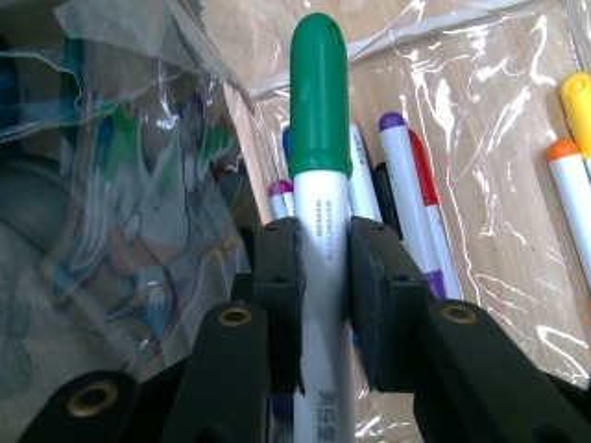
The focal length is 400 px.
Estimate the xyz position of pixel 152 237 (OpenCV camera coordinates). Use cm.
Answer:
(-10.0, 1.1, 27.7)

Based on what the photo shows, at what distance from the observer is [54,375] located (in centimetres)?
22.1

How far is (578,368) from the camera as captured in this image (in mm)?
226

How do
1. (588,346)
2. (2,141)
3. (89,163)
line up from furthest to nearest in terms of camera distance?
(89,163), (2,141), (588,346)

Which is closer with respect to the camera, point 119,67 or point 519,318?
point 519,318

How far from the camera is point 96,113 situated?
0.293 m

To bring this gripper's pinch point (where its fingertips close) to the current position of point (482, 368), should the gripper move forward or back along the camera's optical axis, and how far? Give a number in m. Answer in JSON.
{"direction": "back", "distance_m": 0.056}

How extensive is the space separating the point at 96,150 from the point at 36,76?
8.7cm

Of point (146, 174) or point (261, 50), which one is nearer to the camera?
point (261, 50)

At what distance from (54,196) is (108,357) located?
11.4 cm

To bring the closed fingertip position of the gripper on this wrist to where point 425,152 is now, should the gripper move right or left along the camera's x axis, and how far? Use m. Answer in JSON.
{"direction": "right", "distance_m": 0.071}

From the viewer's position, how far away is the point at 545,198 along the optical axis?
9.08 inches

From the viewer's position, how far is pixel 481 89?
0.237 m

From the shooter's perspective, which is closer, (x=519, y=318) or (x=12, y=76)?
(x=519, y=318)

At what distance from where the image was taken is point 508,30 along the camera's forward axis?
0.235 metres

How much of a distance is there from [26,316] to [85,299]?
1.24 inches

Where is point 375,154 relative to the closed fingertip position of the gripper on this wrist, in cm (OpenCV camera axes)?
(4.2, -5.0, 13.3)

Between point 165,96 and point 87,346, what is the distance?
17.1 cm

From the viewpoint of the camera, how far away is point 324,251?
0.099 metres

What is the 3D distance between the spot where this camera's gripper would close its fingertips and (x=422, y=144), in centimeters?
15.7

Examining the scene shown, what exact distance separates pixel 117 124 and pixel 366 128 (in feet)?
0.592

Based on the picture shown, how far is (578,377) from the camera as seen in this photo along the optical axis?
0.225 metres

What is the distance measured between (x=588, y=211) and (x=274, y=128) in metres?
0.182

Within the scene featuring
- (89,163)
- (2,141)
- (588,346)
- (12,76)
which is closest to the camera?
(588,346)

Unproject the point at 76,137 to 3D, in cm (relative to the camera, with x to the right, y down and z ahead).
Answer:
(-16.0, -6.1, 28.9)

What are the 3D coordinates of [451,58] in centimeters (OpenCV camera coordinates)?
(9.3, -9.7, 24.0)

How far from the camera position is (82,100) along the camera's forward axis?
29.8cm
